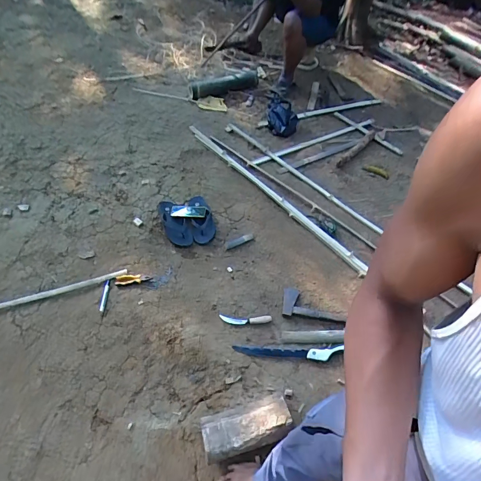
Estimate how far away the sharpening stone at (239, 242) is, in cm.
165.2
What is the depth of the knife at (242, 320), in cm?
140.4
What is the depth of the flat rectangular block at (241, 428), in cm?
115.8
